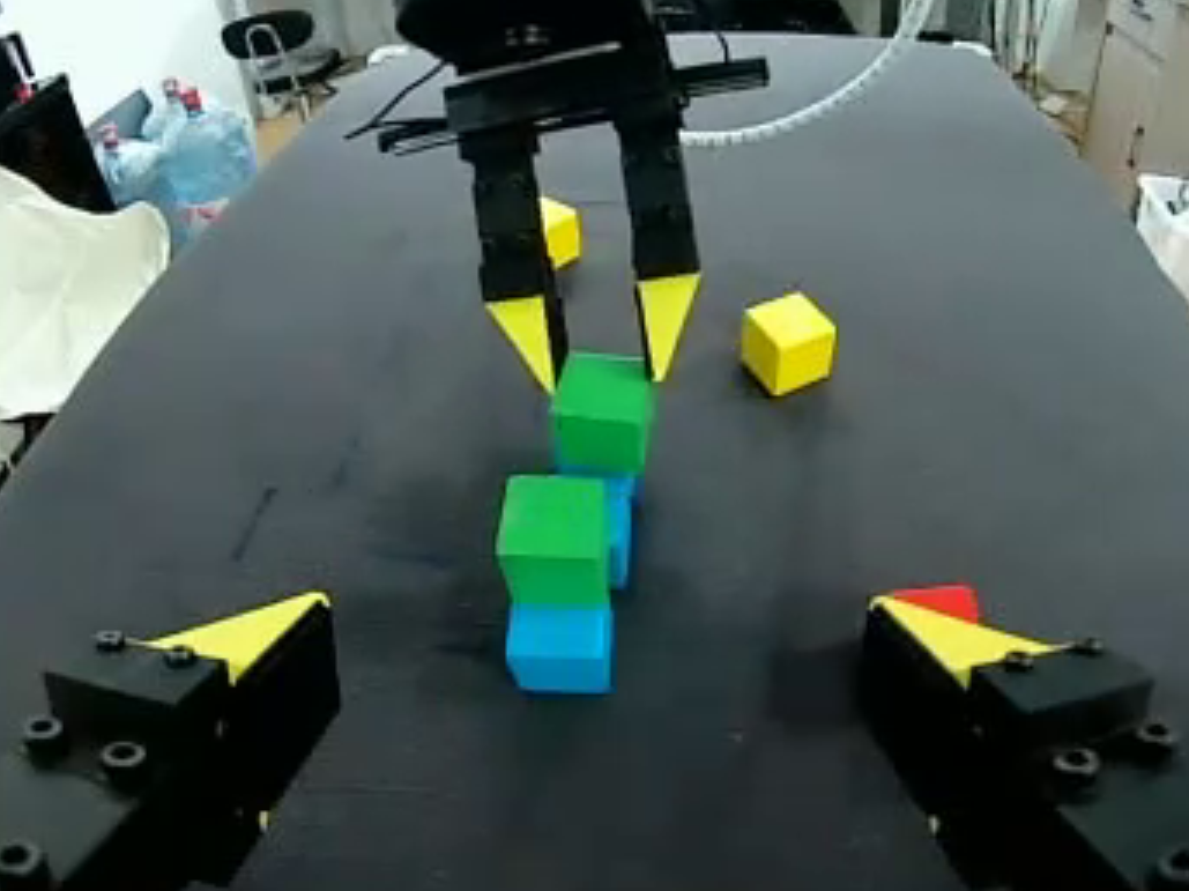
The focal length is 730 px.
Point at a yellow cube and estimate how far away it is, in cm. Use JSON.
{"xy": [788, 341], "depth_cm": 30.8}
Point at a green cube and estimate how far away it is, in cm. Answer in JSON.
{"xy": [549, 514], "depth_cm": 21.7}
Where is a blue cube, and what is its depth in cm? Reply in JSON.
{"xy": [556, 646], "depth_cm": 21.0}
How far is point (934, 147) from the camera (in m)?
0.504
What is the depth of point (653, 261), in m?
0.239
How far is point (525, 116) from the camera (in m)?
0.235
